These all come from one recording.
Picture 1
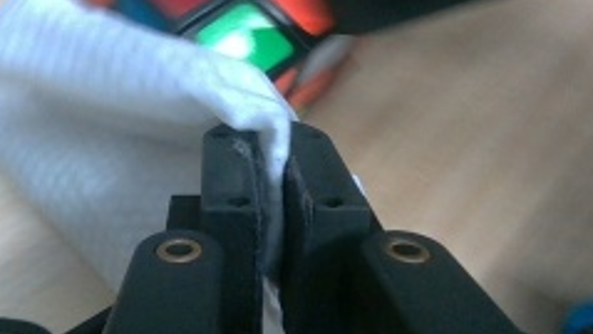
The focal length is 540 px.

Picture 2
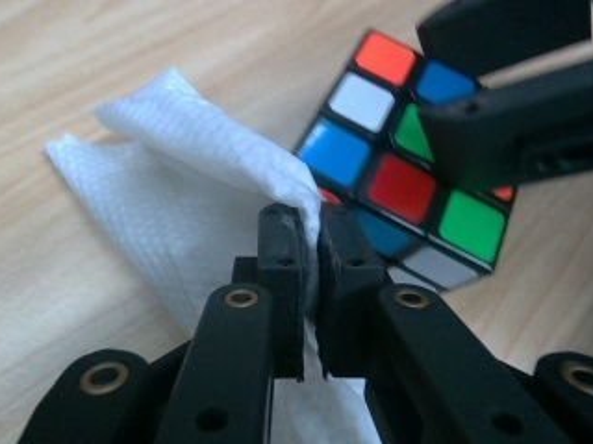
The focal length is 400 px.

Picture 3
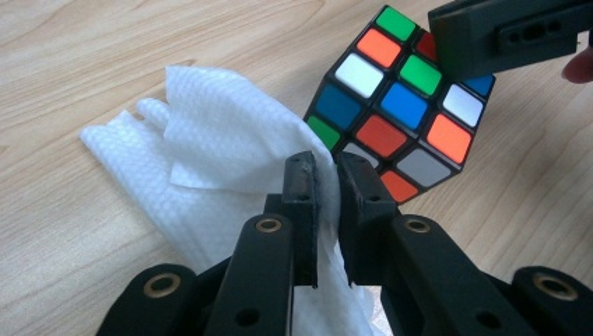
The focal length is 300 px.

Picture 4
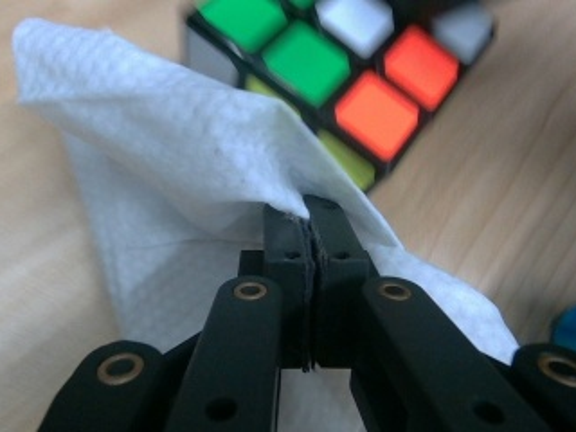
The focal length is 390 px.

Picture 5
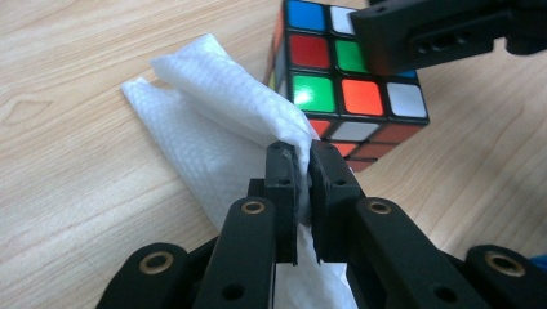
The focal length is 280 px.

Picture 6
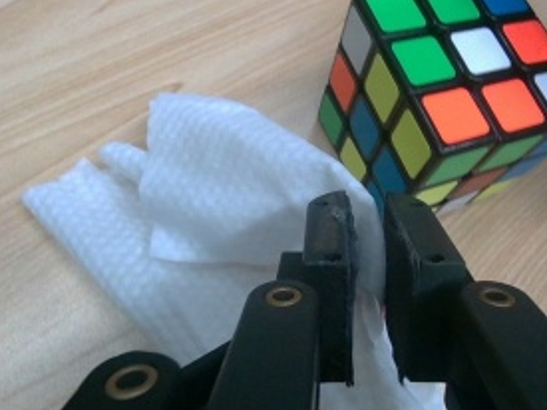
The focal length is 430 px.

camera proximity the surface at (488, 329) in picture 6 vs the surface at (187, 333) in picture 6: The surface at (488, 329) in picture 6
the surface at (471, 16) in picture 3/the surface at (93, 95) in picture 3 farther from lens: The surface at (93, 95) in picture 3
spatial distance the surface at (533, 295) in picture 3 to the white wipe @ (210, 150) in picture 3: 0.09 meters
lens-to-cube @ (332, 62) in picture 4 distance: 0.09 meters
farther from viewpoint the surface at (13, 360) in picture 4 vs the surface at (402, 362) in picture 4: The surface at (13, 360) in picture 4
